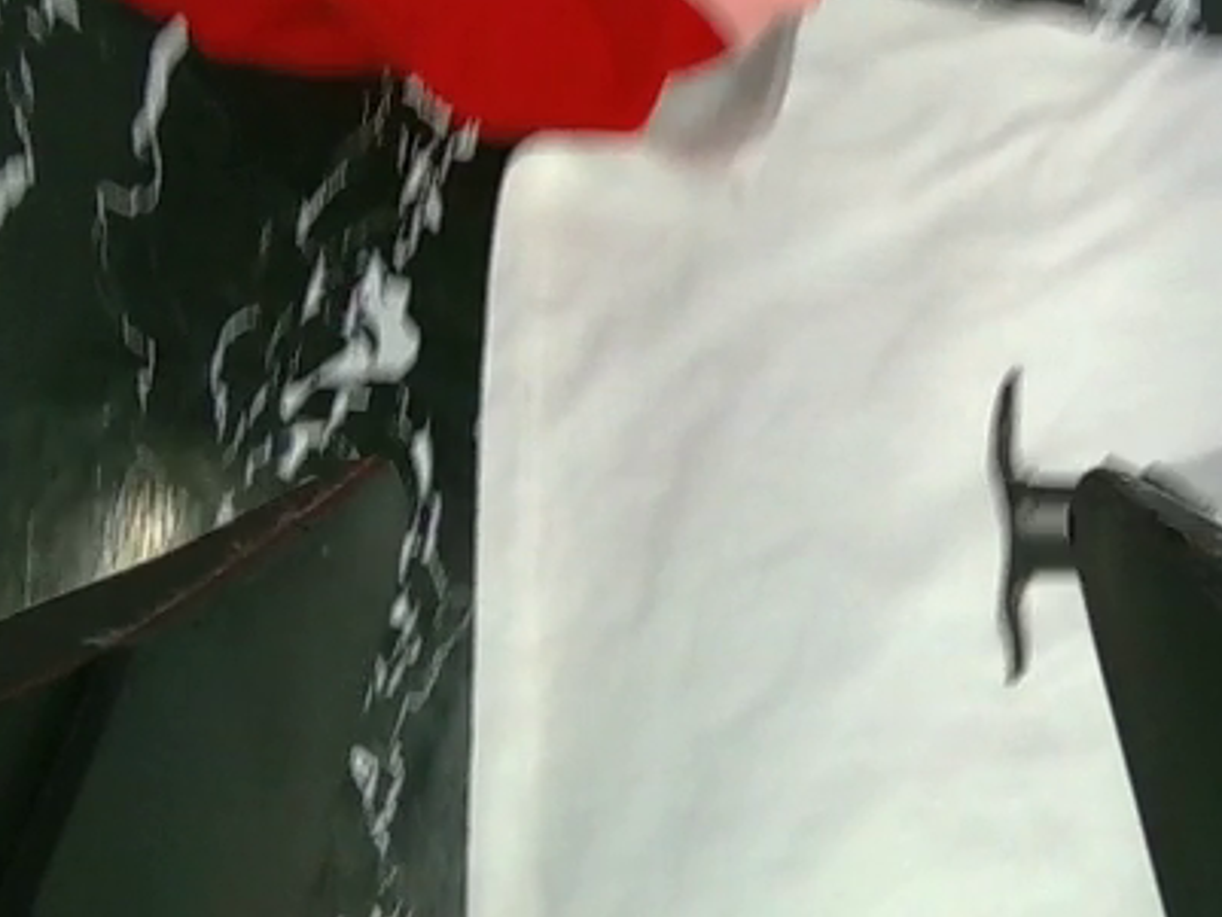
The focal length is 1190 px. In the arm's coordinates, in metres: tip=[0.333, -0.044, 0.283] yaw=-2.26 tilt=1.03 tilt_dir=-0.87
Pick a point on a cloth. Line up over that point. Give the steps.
Cloth: at (778, 827)
Where the gripper would land: (503, 507)
Offset right in the picture: about 0.102 m
Offset up in the picture: about -0.113 m
Picture right, in the arm's axes = (cos(yaw), sin(yaw)) = (cos(-2.26), sin(-2.26)) = (-0.636, -0.772)
Picture up, in the arm's axes = (-sin(yaw), cos(yaw)) = (0.772, -0.636)
Move = offset right * picture right + offset up * picture up = 0.102 * (-0.636, -0.772) + (-0.113) * (0.772, -0.636) = (-0.152, -0.007) m
Target = tip + move = (0.333, -0.044) + (-0.152, -0.007) = (0.181, -0.051) m
Length of the move = sqrt((-0.152)^2 + (-0.007)^2) = 0.152 m
Already lined up (within 0.02 m)? 0.152 >= 0.02, so no
